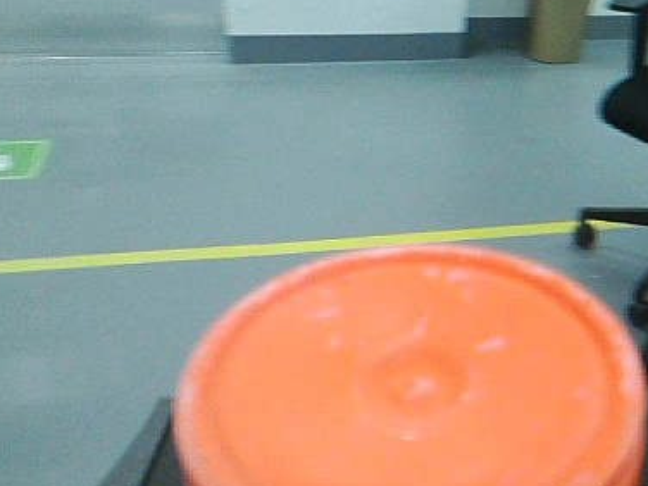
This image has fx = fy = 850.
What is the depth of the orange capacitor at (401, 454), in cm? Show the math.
Actual size ≈ 4.2 cm
Opposite edges: (180, 454), (643, 454)
Size in the image = 643 - 180 = 463 px
Distance = focal length · actual size / size in the image = 850 · 4.2 / 463 = 7.7 cm
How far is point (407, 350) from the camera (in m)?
0.085
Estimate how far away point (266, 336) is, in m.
0.087
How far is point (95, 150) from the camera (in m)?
2.832
